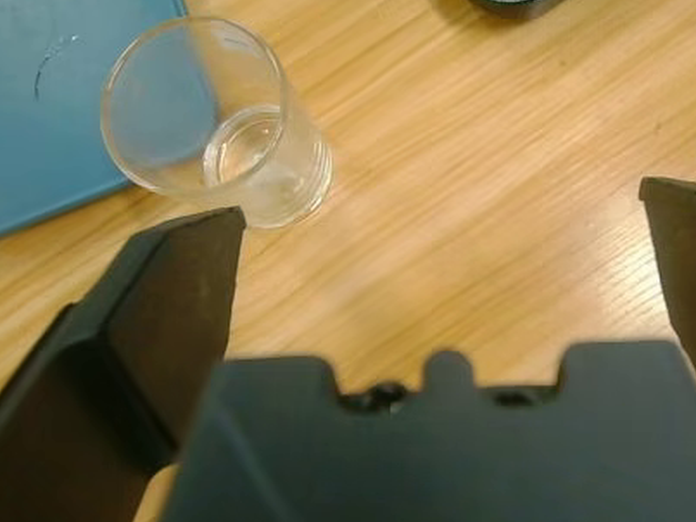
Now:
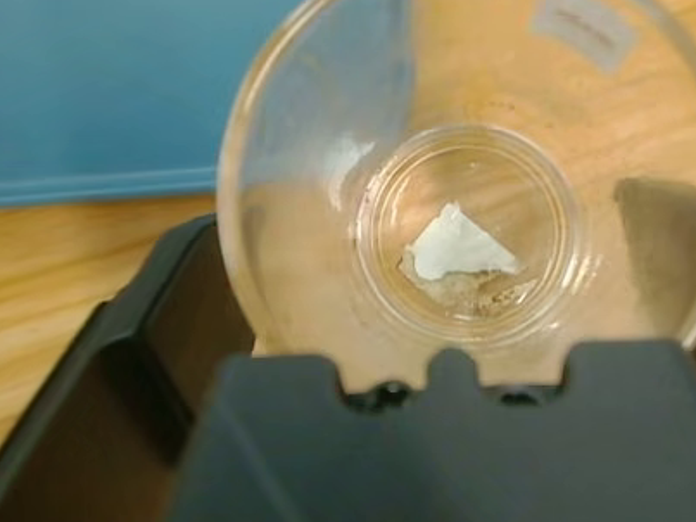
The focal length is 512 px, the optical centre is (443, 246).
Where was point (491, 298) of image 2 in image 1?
[291, 199]
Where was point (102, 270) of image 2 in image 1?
[77, 251]
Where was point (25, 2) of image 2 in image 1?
out of view
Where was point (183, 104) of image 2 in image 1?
[100, 150]
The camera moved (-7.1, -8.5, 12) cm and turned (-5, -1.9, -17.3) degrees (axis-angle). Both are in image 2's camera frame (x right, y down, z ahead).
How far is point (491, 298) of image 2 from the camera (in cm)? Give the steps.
In image 1: (291, 199)
Lens distortion: small
With the camera's turn undone = (291, 199) rotated by (5, 1.9, 17.3) degrees = (334, 114)
Shift in y = 114 - 298 = -184 px
Pixels from centre = 114 - 246 = -132 px
Depth = (focal length * move down - pixels from centre * move ahead) / shift = (512 * (-8.5) - (-132) * 12) / (-184) = (-4352 - (-1584)) / (-184) = -2768 / (-184) = 15.0 cm
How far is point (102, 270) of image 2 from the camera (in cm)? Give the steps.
In image 1: (77, 251)
Lens distortion: small
With the camera's turn undone = (77, 251) rotated by (5, 1.9, 17.3) degrees = (119, 102)
Shift in y = 102 - 270 = -168 px
Pixels from centre = 102 - 246 = -144 px
Depth = (focal length * move down - pixels from centre * move ahead) / shift = (512 * (-8.5) - (-144) * 12) / (-168) = (-4352 - (-1728)) / (-168) = -2624 / (-168) = 15.6 cm
